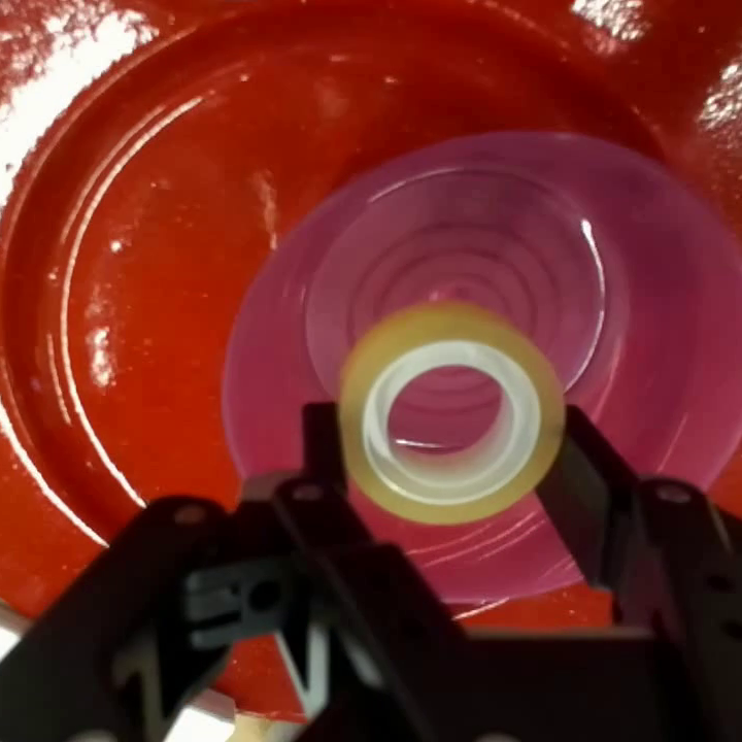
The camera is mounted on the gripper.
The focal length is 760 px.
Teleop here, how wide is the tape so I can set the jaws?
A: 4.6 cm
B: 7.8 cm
A
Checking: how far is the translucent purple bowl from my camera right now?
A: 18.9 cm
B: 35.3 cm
A
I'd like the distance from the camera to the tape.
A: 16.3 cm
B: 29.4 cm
A
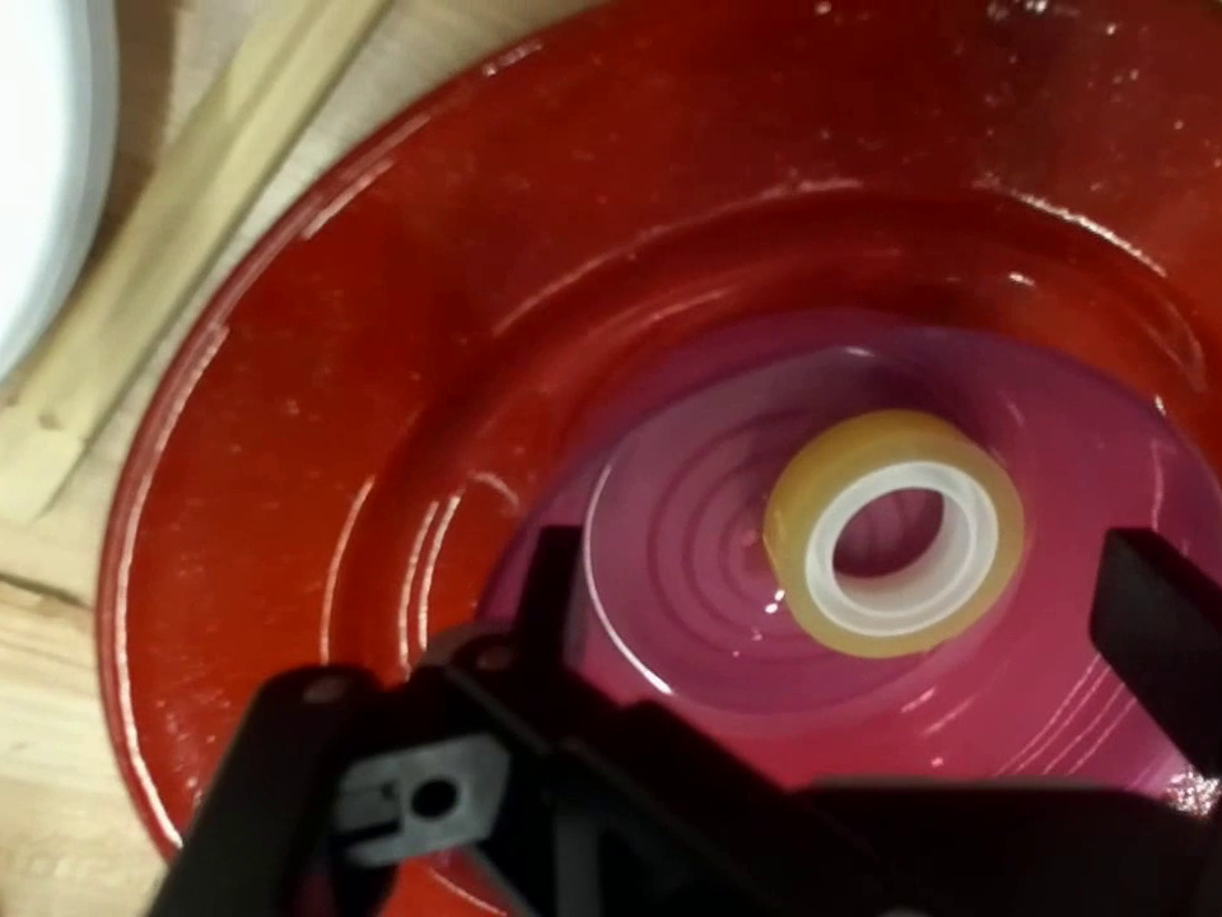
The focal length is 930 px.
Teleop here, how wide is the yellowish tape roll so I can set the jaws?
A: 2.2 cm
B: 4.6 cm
B
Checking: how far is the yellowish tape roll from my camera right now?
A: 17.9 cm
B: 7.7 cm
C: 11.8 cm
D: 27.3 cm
A
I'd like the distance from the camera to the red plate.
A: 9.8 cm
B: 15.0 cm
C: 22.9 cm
B
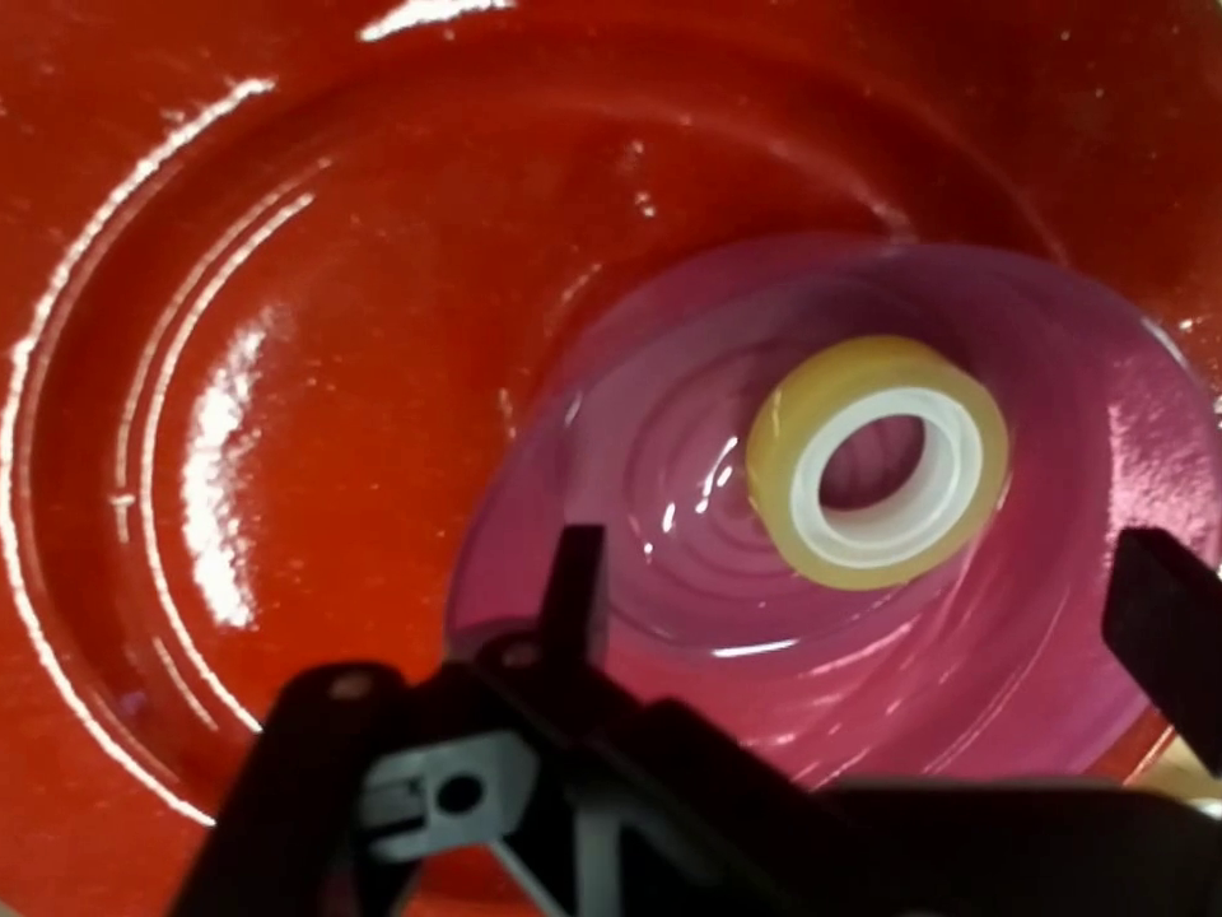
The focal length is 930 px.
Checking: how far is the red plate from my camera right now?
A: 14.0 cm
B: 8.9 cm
A
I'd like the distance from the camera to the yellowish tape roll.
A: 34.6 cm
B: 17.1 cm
B
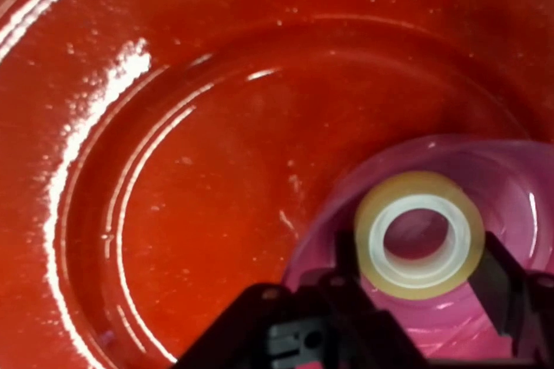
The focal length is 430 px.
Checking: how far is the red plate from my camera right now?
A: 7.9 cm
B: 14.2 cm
B
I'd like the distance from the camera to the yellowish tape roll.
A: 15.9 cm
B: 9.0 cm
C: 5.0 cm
A
